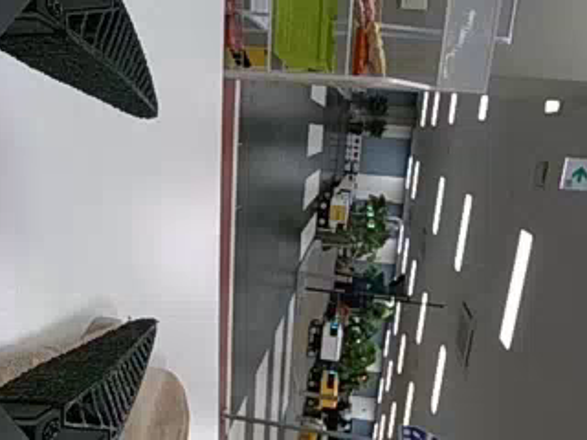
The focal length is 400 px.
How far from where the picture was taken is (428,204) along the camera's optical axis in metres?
9.493

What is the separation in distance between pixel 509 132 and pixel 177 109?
203.29 inches

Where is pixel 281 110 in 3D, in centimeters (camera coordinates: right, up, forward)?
(-12.8, 124.1, 452.7)

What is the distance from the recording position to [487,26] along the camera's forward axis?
1.449 meters

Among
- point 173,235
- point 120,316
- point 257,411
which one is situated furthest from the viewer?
point 257,411

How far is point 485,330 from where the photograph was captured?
473.2 centimetres

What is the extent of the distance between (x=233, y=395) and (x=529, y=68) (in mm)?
3496

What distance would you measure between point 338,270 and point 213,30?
9.431m

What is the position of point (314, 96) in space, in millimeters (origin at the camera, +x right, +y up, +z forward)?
(379, 2163, 6915)

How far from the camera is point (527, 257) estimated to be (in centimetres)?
376.1

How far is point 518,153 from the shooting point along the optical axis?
170.56 inches

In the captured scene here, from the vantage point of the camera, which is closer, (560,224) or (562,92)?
(562,92)

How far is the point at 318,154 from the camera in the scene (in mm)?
7951

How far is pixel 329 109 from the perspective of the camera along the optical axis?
899.7cm

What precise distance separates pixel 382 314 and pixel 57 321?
33.891 feet

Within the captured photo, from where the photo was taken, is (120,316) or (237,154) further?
(237,154)

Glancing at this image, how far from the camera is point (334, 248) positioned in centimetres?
974.0

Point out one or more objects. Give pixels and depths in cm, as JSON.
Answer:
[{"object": "towel", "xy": [166, 404], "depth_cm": 45.8}]
